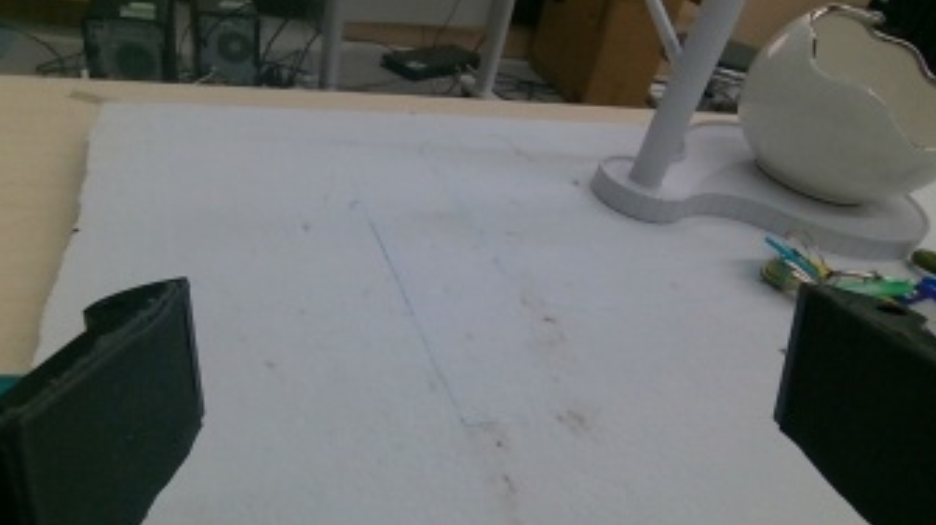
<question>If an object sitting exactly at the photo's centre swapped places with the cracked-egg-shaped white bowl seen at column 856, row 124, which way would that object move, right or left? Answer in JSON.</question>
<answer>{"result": "right"}</answer>
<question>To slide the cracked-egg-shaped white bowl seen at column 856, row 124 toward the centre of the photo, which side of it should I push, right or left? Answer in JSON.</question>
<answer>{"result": "right"}</answer>
